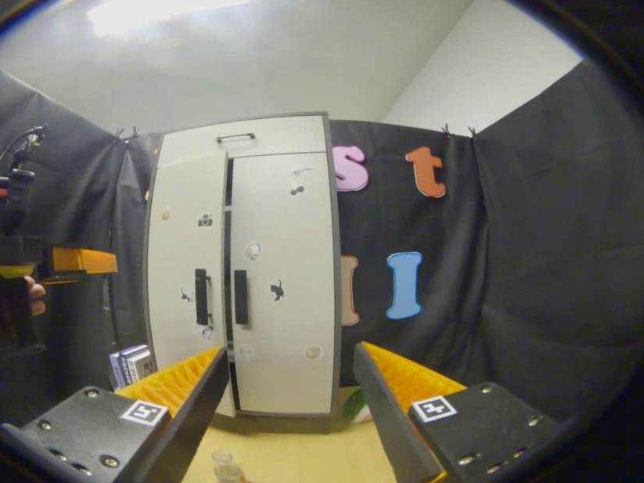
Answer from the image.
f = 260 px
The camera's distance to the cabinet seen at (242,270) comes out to 562 millimeters.
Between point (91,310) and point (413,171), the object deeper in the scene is point (413,171).
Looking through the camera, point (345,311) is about 939 millimeters away.
